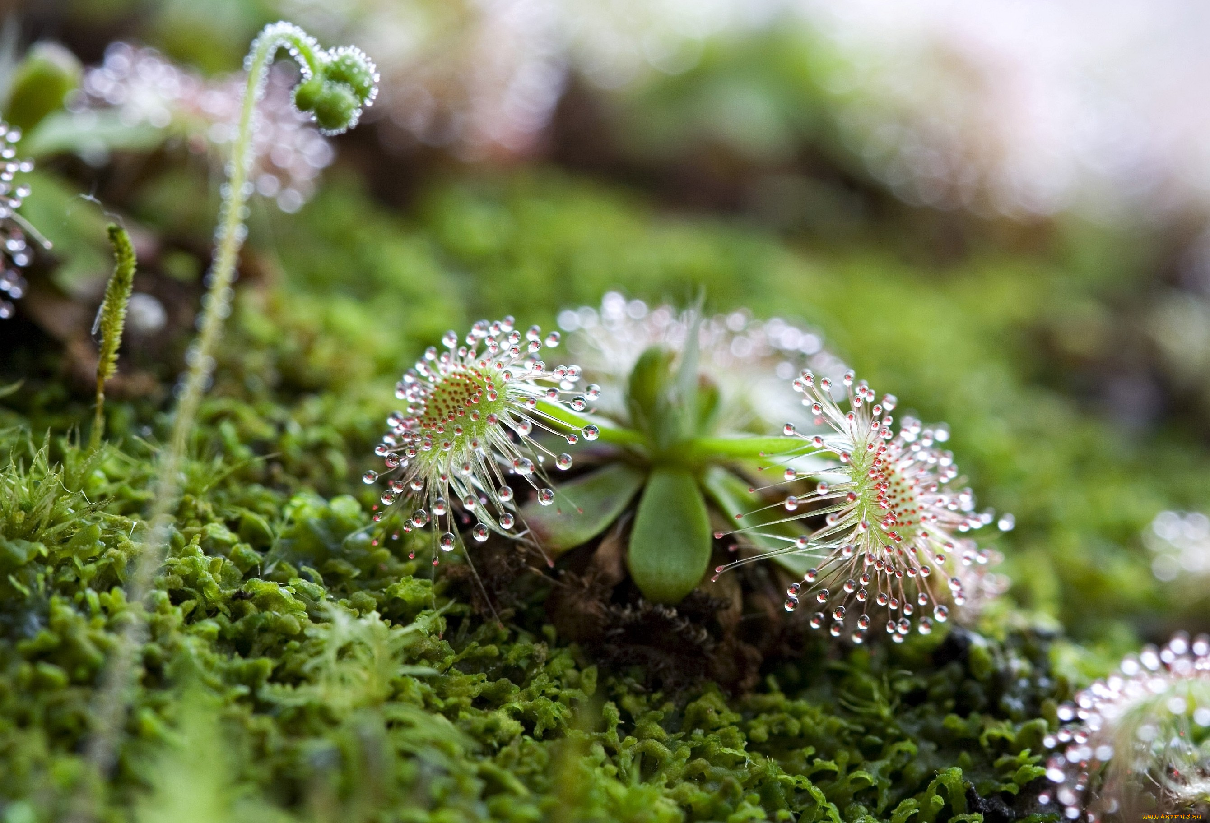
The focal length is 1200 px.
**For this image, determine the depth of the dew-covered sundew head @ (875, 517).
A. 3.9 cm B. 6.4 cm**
B

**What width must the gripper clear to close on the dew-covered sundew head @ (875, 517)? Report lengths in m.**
0.014 m

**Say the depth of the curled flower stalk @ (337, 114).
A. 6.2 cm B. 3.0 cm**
A

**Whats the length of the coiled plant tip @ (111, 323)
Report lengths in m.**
0.012 m

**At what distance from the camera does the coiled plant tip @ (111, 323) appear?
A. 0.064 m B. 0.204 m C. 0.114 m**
A

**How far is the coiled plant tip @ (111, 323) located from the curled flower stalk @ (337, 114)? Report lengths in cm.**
1.7 cm

